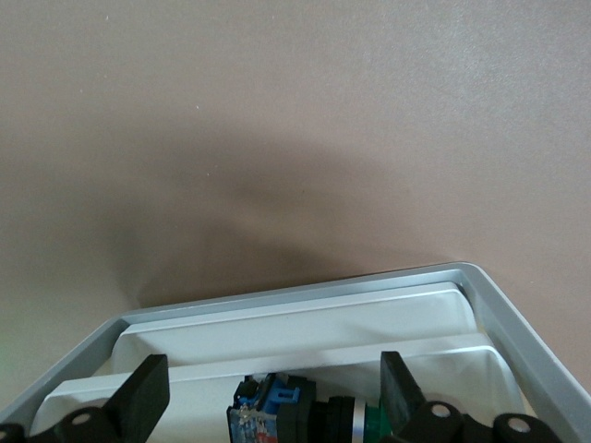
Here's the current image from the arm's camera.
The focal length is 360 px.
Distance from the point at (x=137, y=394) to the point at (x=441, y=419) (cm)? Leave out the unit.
9.8
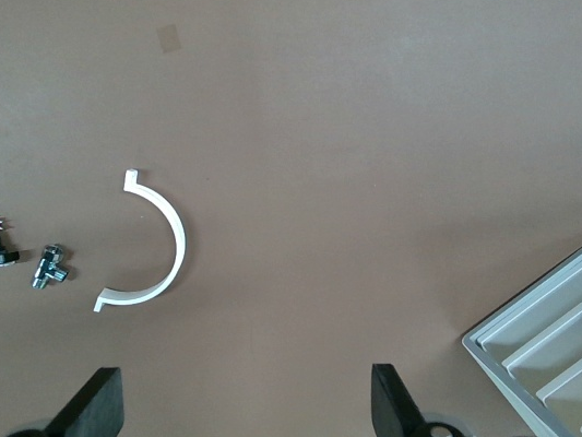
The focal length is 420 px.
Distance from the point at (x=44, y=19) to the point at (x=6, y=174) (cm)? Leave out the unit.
19.6
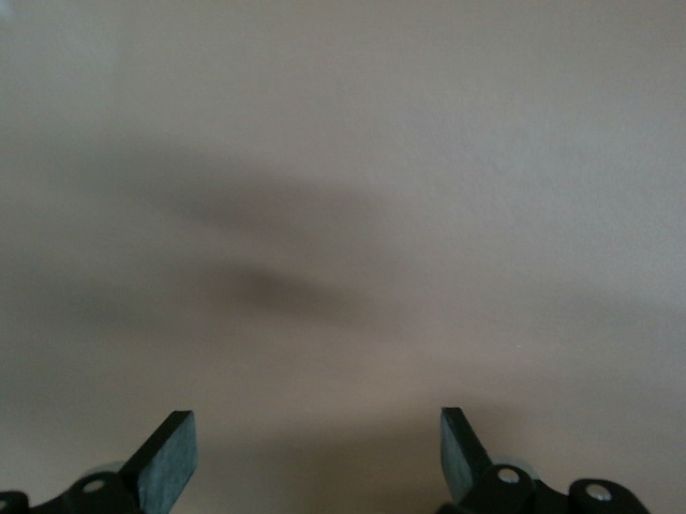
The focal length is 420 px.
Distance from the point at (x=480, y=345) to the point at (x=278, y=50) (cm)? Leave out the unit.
26.0
